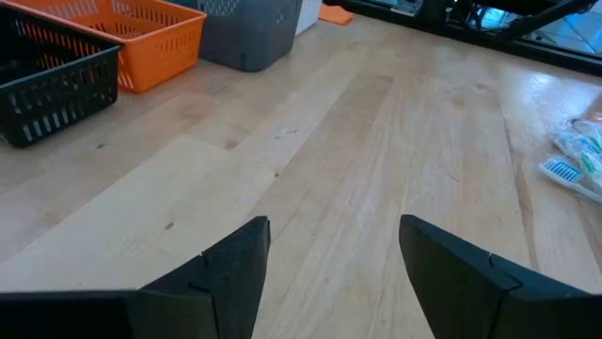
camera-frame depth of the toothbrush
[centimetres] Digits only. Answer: 27.1
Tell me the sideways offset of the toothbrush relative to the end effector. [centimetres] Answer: 21.7 to the right
